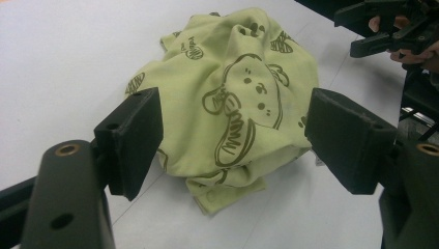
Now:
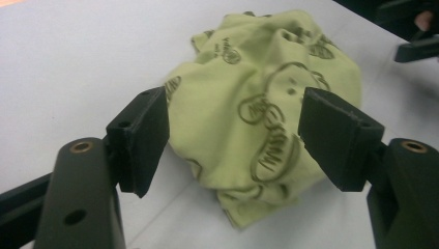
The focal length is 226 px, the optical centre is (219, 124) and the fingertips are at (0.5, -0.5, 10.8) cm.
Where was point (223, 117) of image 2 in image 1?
[188, 108]
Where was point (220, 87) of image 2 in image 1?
[183, 81]
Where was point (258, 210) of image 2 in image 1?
[227, 195]
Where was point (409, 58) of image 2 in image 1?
[362, 54]
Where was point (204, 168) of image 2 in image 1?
[169, 157]
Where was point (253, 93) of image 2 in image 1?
[216, 86]
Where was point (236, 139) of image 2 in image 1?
[201, 129]
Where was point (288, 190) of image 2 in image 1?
[249, 170]
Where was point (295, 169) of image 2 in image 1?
[251, 150]
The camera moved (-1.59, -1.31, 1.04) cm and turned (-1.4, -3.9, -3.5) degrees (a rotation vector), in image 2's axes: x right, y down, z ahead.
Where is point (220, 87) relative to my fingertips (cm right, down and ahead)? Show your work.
Same point in image 1: (183, 81)
Lens distortion: small
Corrected for the turn = (183, 81) rotated by (1.4, 3.9, 3.5) degrees = (201, 74)
Disparity in x = 201 - 220 = -19 px
Pixels from centre = 201 - 219 = -18 px
Depth = (focal length * move right - pixels from centre * move ahead) / disparity = (226 * (-1.59) - (-18) * 1.04) / (-19) = (-359.34 - (-18.72)) / (-19) = -340.62 / (-19) = 17.9 cm
Right of the camera = (x - centre x) * depth / focal length = (220 - 219) * 17.9 / 226 = 0.1 cm
Down from the camera = (y - centre y) * depth / focal length = (87 - 124) * 17.9 / 226 = -2.9 cm
From the fingertips = (right, down, depth) - fingertips = (0.1, -2.9, 17.9) - (0.5, -0.5, 10.8) = (-0.4, -2.4, 7.1) cm
Between the fingers? no
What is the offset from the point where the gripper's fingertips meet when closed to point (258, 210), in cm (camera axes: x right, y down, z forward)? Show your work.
Same point in image 1: (227, 195)
Lens distortion: small
Corrected for the turn = (227, 195) rotated by (1.4, 3.9, 3.5) degrees = (238, 190)
Disparity in x = 238 - 258 = -20 px
Pixels from centre = 238 - 219 = 19 px
Depth = (focal length * move right - pixels from centre * move ahead) / disparity = (226 * (-1.59) - 19 * 1.04) / (-20) = (-359.34 - 19.76) / (-20) = -379.1 / (-20) = 19.0 cm
Right of the camera = (x - centre x) * depth / focal length = (258 - 219) * 19.0 / 226 = 3.3 cm
Down from the camera = (y - centre y) * depth / focal length = (210 - 124) * 19.0 / 226 = 7.2 cm
From the fingertips = (right, down, depth) - fingertips = (3.3, 7.2, 19.0) - (0.5, -0.5, 10.8) = (2.8, 7.7, 8.2) cm
Between the fingers? no
